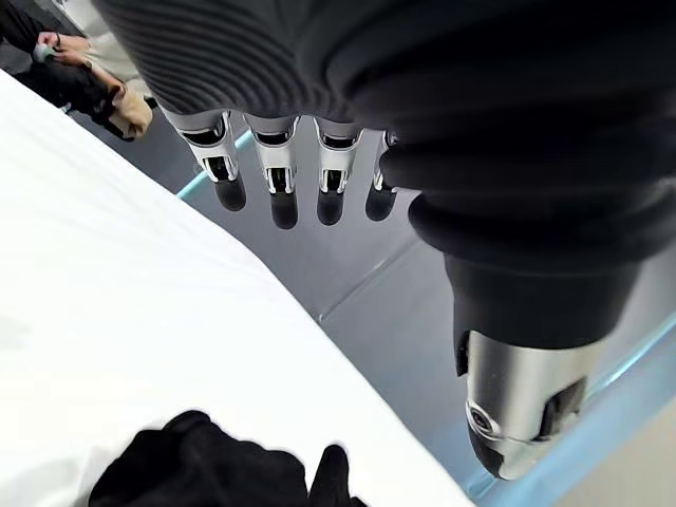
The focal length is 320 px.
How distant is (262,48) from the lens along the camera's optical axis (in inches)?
2.59

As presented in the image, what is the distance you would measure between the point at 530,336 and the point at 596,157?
36 millimetres

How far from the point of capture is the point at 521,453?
8.6 centimetres

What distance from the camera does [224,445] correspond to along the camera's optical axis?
170 mm

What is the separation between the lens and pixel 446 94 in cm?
5.2

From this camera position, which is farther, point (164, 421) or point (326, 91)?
point (164, 421)

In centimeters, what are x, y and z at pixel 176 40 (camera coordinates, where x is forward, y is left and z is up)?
(6.8, 3.6, 4.8)

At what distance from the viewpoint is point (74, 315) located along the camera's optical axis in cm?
23.0

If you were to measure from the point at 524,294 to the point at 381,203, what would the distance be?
0.432ft

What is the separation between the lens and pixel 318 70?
0.07 metres

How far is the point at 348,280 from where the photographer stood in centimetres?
135.6

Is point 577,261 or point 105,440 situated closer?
point 577,261

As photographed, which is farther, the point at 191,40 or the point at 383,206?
the point at 383,206

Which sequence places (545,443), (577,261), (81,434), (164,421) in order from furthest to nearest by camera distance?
(164,421) → (81,434) → (545,443) → (577,261)

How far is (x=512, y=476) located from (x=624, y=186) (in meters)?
0.09

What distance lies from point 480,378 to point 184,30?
0.10 m

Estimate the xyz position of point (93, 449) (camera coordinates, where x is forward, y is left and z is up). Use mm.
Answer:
(176, 140, -102)

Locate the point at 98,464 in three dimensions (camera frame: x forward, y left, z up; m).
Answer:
(0.173, 0.135, -0.109)

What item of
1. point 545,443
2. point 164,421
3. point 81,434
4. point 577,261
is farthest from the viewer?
point 164,421

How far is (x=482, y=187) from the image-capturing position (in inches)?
2.21

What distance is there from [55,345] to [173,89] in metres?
0.20

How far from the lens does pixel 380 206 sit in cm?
18.8
